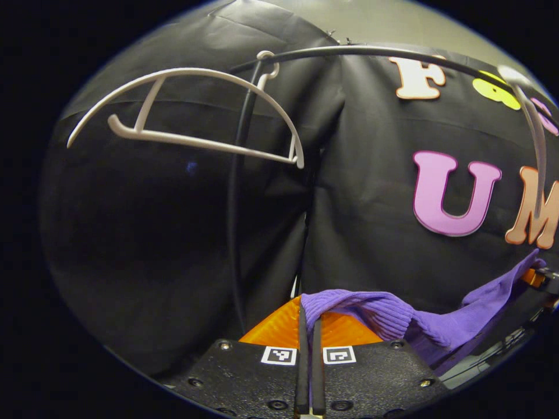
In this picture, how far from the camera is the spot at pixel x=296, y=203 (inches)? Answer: Approx. 25.3 inches.
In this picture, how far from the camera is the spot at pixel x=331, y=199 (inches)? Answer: Approx. 26.5 inches.
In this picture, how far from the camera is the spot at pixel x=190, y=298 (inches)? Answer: Approx. 14.5 inches.
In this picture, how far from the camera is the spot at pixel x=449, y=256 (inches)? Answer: Approx. 14.7 inches.
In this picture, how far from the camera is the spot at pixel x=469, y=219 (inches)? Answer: Approx. 13.4 inches.
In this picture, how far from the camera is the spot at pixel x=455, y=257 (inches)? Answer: Approx. 14.2 inches.
